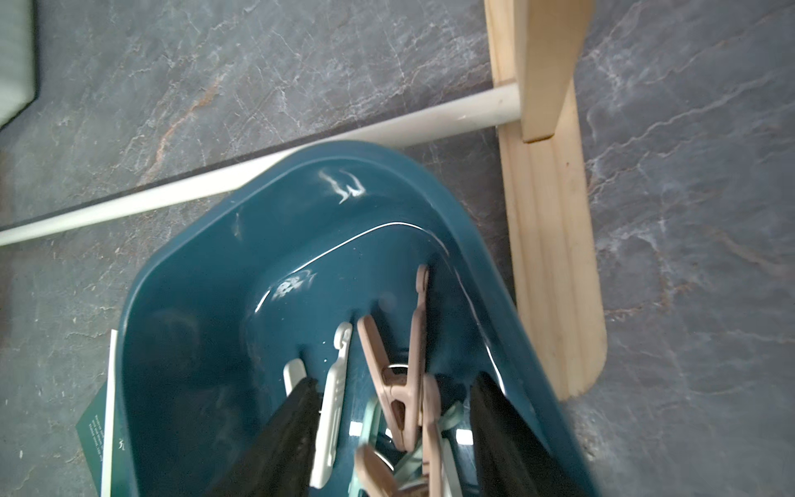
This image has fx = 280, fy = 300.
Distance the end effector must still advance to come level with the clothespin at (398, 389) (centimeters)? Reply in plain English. The forward distance from the fingertips along the approach axis to the clothespin at (398, 389) is 2.5 centimeters.
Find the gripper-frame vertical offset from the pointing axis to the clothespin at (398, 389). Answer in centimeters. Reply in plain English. In gripper coordinates, the vertical correction needed to align with the clothespin at (398, 389) is 2.7 centimeters down.
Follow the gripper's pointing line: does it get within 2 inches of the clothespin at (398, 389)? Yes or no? Yes
